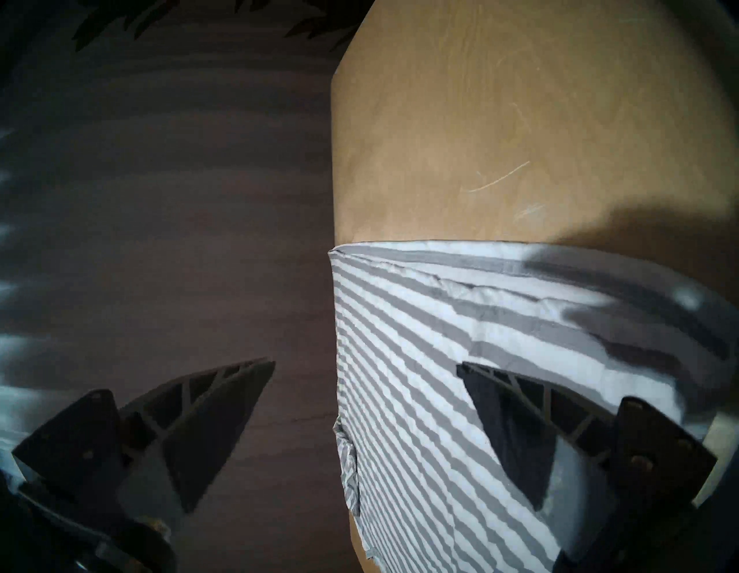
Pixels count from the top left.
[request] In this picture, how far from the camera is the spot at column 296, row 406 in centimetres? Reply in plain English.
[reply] Along the camera's viewing axis, the spot at column 296, row 406 is 117.6 cm out.
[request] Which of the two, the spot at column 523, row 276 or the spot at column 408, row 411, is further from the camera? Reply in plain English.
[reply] For the spot at column 523, row 276 versus the spot at column 408, row 411, the deeper object is the spot at column 408, row 411.
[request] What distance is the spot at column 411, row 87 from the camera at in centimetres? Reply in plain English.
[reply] Measured from the camera, the spot at column 411, row 87 is 26.4 cm away.
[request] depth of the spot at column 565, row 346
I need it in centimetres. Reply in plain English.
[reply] Along the camera's viewing axis, the spot at column 565, row 346 is 14.0 cm out.
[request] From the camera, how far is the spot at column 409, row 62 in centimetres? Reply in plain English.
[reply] From where the picture was taken, the spot at column 409, row 62 is about 26.1 cm away.
